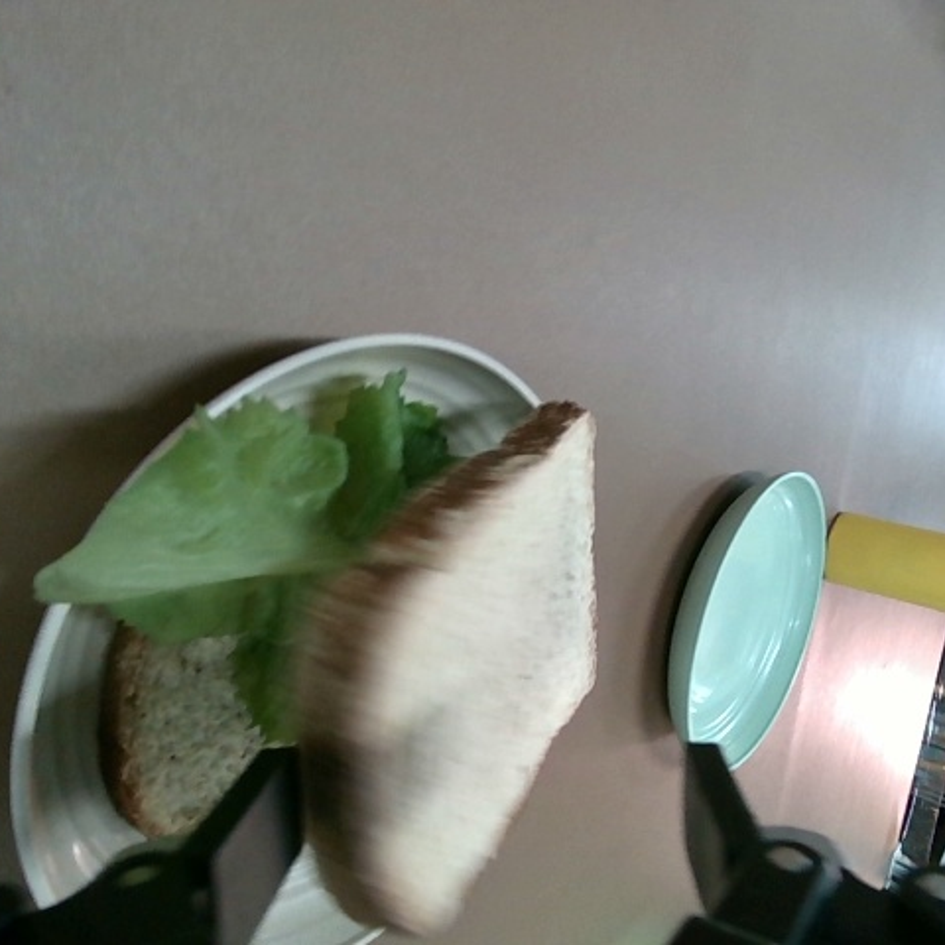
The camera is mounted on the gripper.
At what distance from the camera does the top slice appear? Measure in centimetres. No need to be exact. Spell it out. sixteen centimetres
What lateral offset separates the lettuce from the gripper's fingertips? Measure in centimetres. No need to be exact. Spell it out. six centimetres left
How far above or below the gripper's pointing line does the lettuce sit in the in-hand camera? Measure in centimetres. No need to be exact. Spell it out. six centimetres up
